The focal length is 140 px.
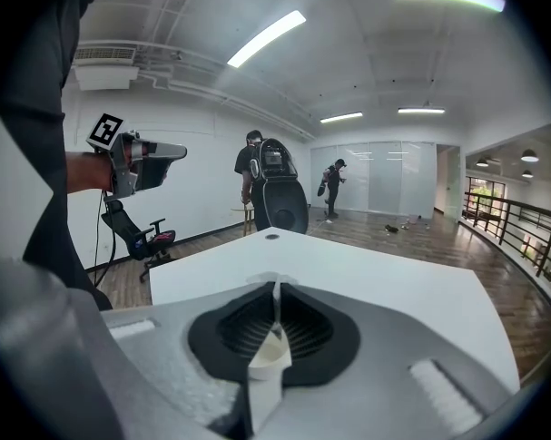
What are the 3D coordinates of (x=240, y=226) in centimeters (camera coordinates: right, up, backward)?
(-82.1, -14.8, -314.2)

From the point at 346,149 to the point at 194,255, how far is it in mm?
5020

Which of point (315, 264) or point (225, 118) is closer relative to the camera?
point (315, 264)

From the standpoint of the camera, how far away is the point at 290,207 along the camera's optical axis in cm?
104.1

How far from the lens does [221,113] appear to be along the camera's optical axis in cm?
240.0

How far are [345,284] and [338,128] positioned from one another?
5.264m

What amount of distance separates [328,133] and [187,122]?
429.3cm

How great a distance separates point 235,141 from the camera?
2.800 meters

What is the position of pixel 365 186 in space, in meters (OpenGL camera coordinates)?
(2.823, 1.063, -3.818)

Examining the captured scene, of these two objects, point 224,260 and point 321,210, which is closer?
point 224,260

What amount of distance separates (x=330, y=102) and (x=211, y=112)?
10.694 ft

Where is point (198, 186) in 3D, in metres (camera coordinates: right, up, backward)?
(-1.454, 0.633, -2.373)

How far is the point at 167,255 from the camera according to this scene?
61.16 inches

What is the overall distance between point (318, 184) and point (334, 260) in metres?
4.935

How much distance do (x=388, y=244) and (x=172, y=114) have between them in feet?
13.828

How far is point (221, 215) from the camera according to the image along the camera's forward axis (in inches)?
111.80

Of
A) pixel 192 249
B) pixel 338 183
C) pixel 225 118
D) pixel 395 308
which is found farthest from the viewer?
pixel 338 183

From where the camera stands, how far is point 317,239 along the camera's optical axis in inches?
21.23

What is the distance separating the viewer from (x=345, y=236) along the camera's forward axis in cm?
228.8

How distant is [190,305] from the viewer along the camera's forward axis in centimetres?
23.3

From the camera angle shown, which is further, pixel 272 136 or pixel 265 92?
pixel 272 136

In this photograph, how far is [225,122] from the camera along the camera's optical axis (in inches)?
99.21

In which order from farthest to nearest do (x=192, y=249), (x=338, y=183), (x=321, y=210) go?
(x=321, y=210), (x=338, y=183), (x=192, y=249)
